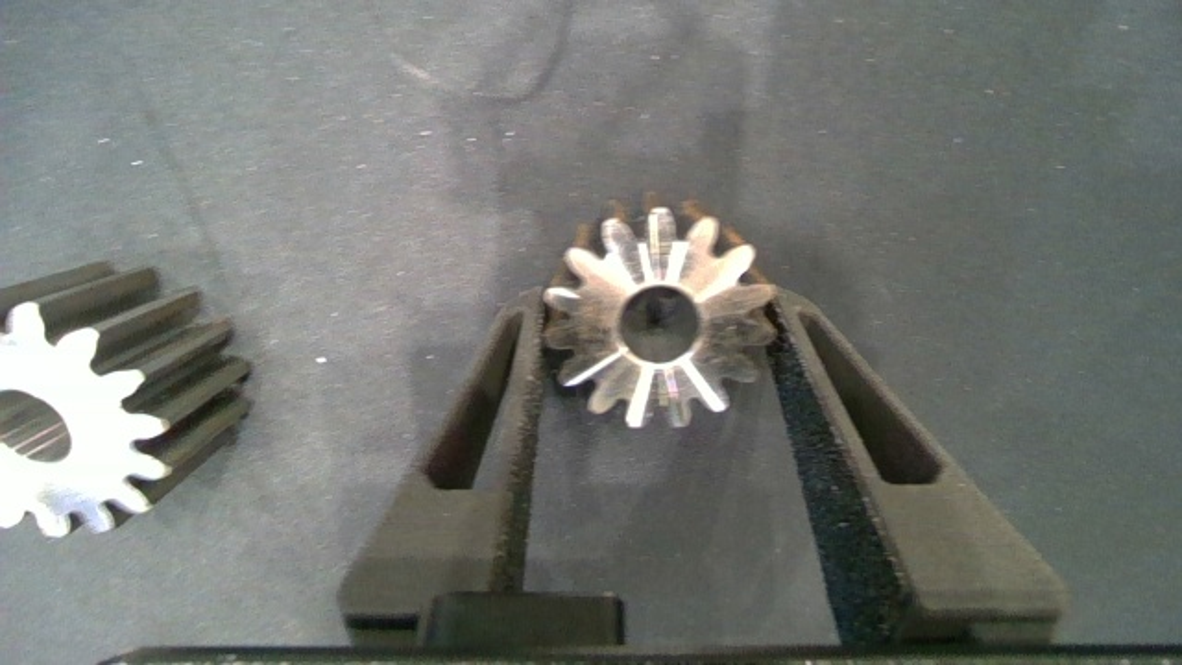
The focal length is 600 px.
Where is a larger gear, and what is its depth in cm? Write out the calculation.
Pixel: (658, 329)
Opposite edges: (656, 205), (664, 412)
Size in the image = √((664 − 656)² + (412 − 205)²) = 207 px
Physical size ≈ 3.7 cm
Depth = focal length × physical size ÷ size in the image = 600 × 3.7 ÷ 207 = 10.7 cm
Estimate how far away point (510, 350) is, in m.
0.104
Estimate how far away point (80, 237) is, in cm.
12.9
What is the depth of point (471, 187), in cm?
12.4
